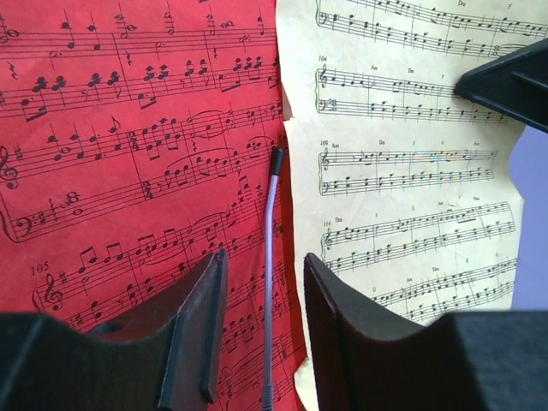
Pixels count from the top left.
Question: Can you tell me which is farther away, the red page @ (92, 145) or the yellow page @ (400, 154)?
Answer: the yellow page

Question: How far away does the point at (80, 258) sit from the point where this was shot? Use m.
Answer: approx. 0.109m

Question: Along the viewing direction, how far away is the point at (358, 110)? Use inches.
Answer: approx. 7.8in

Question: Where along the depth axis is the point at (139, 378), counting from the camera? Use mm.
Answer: approx. 55mm

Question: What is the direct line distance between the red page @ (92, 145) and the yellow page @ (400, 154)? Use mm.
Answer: approx. 172mm

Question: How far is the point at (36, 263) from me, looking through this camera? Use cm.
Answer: approx. 10.1cm

